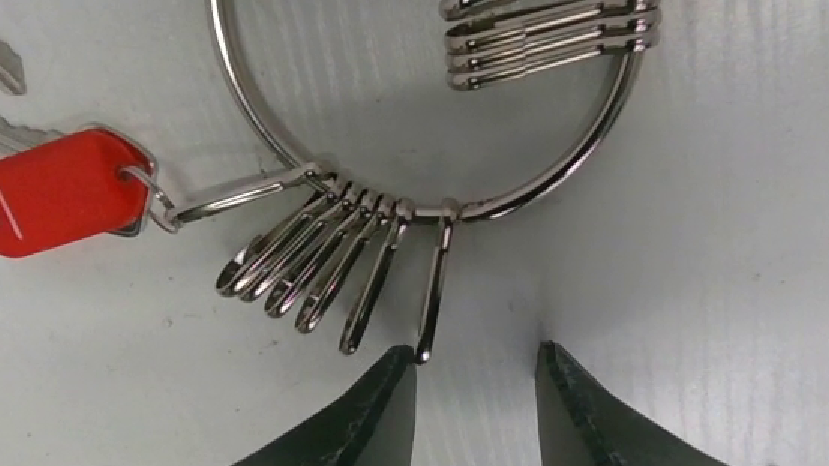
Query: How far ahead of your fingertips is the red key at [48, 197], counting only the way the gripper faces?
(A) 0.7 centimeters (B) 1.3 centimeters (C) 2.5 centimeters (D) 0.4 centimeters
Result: (C)
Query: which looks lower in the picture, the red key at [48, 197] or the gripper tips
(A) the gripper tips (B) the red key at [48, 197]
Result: (A)
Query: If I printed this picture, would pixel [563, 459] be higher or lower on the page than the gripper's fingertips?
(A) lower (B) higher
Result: (A)
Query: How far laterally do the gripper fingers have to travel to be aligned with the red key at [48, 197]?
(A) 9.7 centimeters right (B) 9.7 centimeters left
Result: (B)
